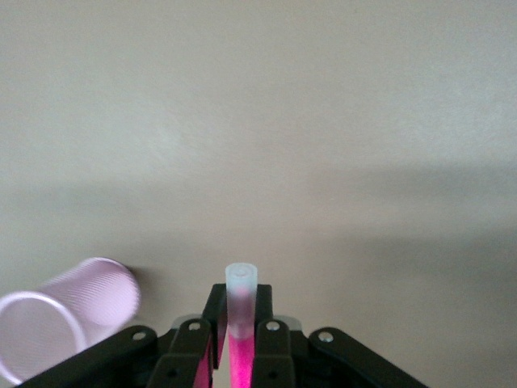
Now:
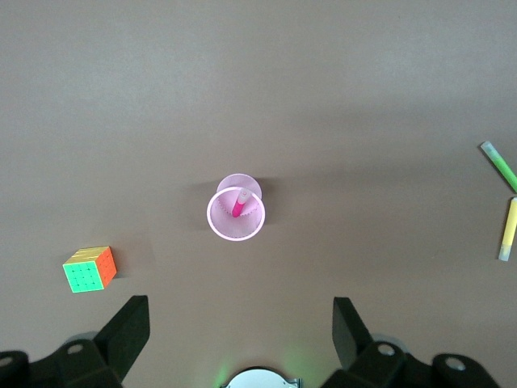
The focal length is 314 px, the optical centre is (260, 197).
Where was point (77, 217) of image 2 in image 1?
out of view
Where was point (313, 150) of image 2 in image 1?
[219, 227]
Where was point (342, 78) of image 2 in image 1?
[261, 110]
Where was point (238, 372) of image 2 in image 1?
out of view
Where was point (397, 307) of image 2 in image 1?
out of view
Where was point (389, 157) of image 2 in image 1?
[352, 246]
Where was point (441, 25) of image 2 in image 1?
[433, 22]
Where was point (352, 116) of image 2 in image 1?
[282, 174]
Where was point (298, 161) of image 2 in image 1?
[194, 243]
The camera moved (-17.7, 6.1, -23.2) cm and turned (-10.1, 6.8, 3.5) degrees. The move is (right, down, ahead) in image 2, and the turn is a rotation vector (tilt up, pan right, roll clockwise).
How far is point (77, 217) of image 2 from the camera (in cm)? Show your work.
In image 1: out of view, so can't triangulate
Depth by eye ≈ 58.7 cm
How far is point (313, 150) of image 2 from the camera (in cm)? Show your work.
In image 1: (219, 227)
Lens distortion: small
Corrected for the turn = (219, 227) rotated by (10.1, -6.8, -3.5) degrees = (181, 175)
Disparity in x = 181 − 313 = -132 px
Pixels from centre = 181 − 260 = -79 px
Depth = (focal length × move right − pixels from centre × move ahead) / disparity = (314 × (-17.7) − (-79) × (-23.2)) / (-132) = (-5557.8 − 1832.8) / (-132) = -7390.6 / (-132) = 56.0 cm
